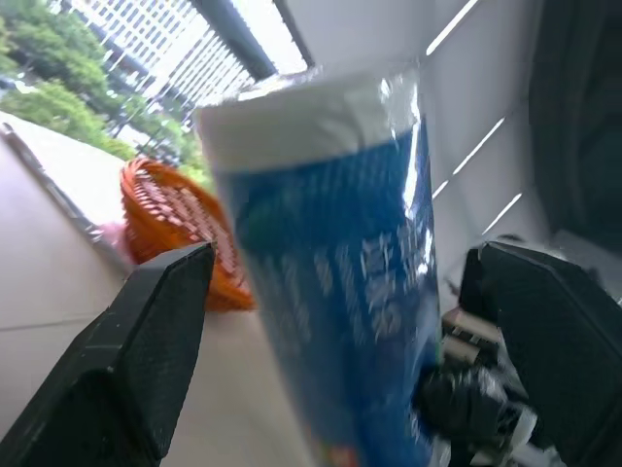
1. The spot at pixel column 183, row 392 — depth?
78 mm
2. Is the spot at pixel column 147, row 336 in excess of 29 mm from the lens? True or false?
true
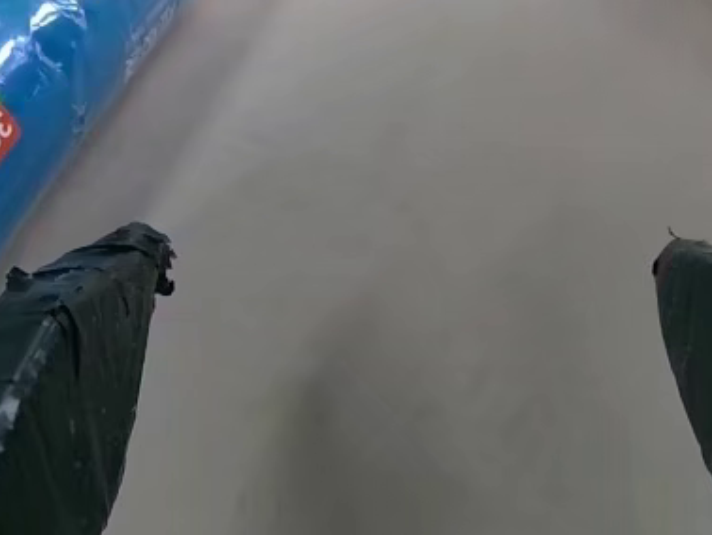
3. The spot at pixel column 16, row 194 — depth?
153 mm
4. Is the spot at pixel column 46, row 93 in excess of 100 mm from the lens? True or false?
true
